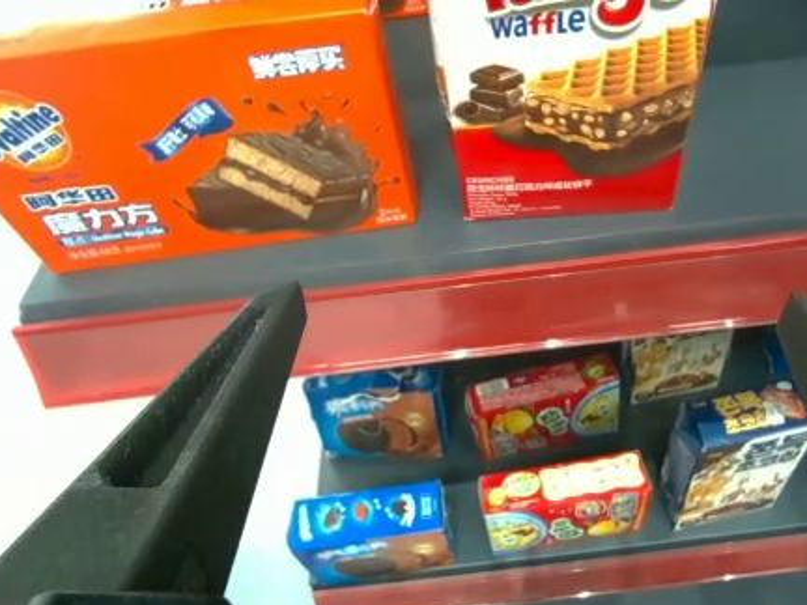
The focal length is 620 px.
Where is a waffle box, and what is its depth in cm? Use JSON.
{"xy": [570, 73], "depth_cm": 22.3}
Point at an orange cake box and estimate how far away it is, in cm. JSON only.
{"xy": [176, 129], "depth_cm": 23.1}
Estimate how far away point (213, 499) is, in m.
0.088
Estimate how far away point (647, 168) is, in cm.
25.6
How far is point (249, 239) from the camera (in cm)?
27.3
